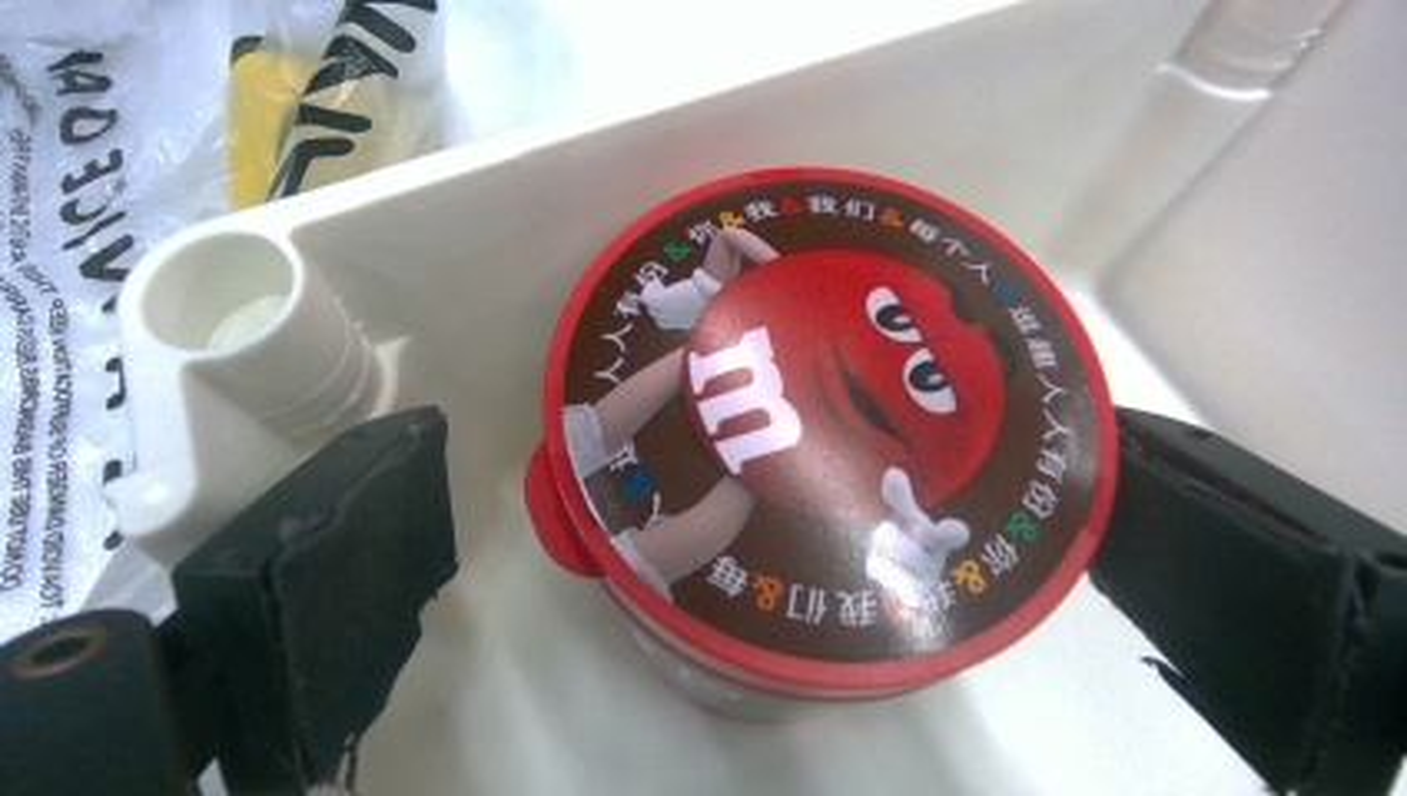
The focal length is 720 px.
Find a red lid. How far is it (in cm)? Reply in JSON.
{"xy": [824, 472], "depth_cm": 7.4}
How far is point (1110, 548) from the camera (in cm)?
8.5
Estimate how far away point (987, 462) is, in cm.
7.5
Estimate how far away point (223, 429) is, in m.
0.076
